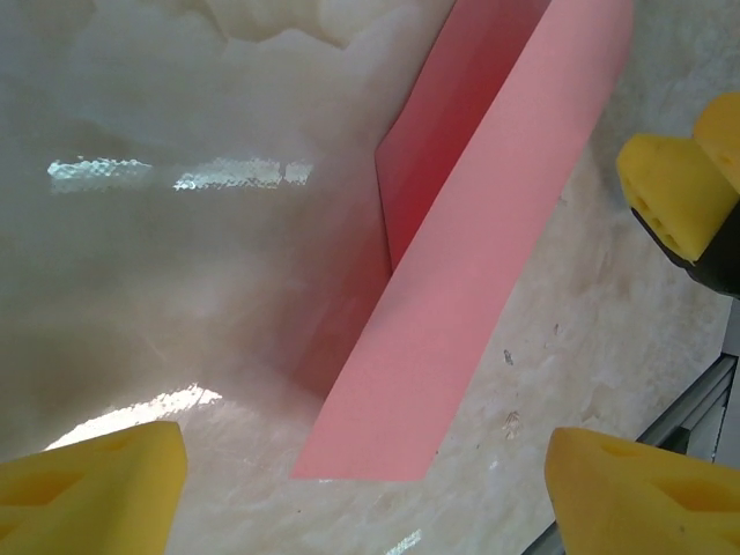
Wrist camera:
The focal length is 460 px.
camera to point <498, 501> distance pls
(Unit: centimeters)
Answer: 24.3 cm or so.
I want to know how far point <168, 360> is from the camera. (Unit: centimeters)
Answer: Somewhere near 11.2 cm.
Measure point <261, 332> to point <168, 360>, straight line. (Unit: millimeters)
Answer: It comes to 26 mm.
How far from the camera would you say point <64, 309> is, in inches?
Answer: Looks like 3.8 in.
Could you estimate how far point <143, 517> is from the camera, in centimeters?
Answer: Close to 7.9 cm.
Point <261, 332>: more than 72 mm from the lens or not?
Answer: Yes
